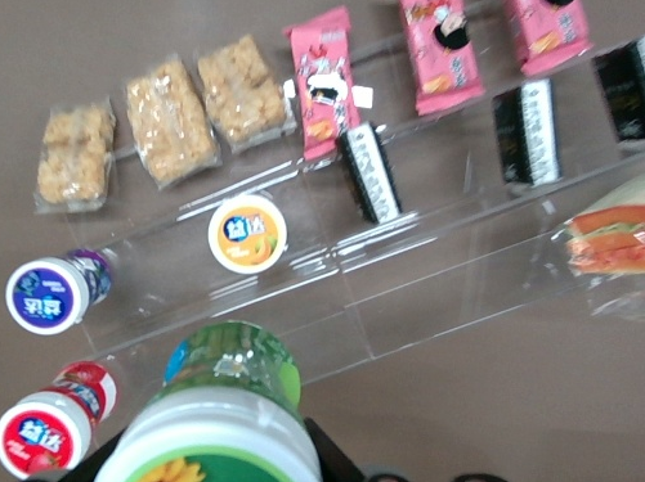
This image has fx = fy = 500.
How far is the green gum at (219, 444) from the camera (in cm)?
11.7
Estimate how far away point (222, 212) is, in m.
0.35
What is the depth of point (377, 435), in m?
0.54
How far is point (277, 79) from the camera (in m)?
0.49
